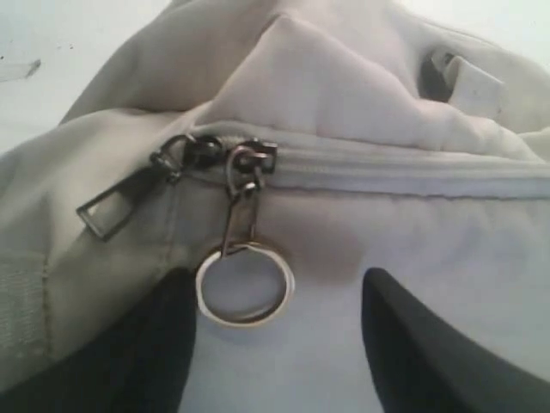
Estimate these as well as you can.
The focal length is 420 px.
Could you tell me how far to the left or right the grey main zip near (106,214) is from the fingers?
left by 1.7 inches

